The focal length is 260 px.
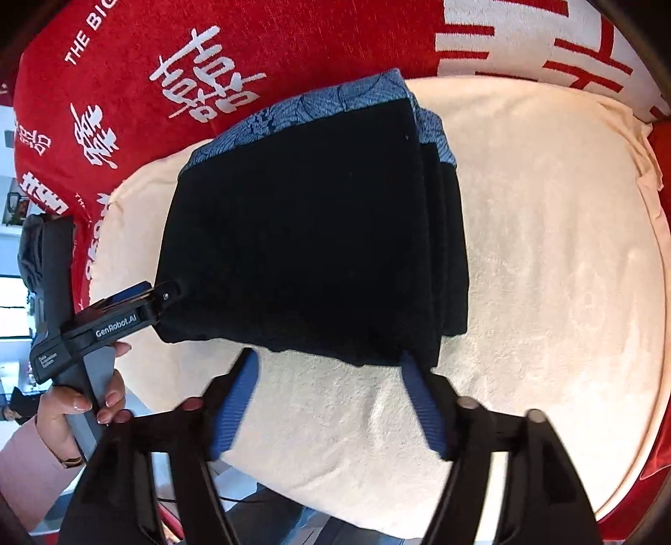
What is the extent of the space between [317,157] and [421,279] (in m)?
0.10

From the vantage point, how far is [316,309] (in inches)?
5.97

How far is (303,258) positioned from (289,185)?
5.4 cm

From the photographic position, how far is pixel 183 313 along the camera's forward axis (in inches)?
7.85

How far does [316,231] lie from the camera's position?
0.507ft

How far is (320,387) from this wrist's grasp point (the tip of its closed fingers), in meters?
0.08

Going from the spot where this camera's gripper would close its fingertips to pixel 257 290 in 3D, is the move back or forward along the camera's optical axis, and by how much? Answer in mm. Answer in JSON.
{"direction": "forward", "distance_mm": 43}

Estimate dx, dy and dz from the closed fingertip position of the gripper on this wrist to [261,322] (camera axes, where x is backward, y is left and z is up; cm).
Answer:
(-3.8, 4.6, 1.2)

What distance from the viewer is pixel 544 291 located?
13.8 cm

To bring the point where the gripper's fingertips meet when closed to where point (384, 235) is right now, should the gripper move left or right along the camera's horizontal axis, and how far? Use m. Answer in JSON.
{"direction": "right", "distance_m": 0.029}

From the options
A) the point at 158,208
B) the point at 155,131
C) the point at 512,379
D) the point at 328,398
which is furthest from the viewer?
the point at 158,208

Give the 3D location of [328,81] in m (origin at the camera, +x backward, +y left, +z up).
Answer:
(-0.218, 0.001, 0.223)

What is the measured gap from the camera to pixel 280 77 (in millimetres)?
214

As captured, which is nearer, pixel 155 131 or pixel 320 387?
pixel 320 387

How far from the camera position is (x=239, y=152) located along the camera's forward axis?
0.19m

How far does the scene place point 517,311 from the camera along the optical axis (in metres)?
0.15

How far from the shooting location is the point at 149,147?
0.35m

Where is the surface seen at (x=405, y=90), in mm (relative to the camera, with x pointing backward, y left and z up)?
(-131, -51, 130)

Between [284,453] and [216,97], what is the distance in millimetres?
426

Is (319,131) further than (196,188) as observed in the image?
No

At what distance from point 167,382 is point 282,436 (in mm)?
240

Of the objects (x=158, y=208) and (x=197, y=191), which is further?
(x=158, y=208)

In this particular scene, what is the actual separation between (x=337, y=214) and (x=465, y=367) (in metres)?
0.13

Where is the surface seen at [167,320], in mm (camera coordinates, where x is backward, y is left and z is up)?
(-210, 153, -33)

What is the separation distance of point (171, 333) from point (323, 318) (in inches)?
6.89

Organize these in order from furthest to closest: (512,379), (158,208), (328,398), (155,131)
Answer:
1. (158,208)
2. (155,131)
3. (328,398)
4. (512,379)

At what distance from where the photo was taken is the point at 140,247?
1.265 ft
